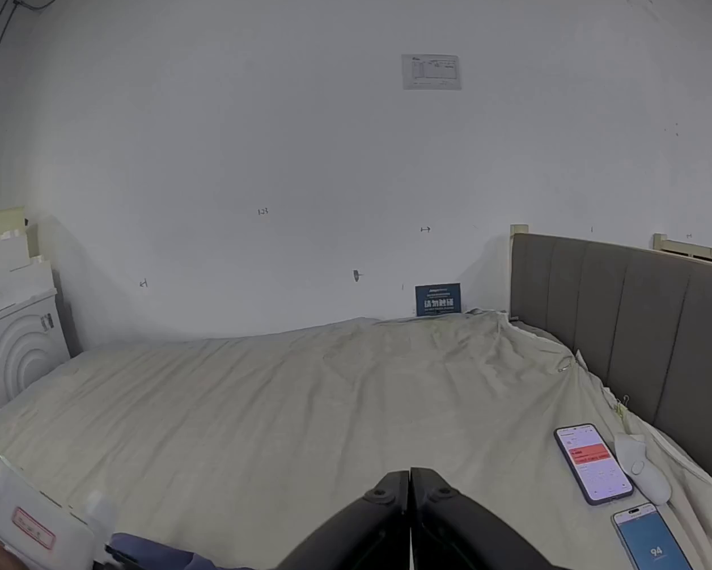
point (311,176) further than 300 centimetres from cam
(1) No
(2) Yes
1

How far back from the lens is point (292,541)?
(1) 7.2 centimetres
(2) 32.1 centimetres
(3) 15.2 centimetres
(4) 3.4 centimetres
2

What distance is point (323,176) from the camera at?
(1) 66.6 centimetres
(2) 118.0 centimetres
2

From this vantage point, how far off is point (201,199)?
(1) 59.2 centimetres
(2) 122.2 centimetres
2

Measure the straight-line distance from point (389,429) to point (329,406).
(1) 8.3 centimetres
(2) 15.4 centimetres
2

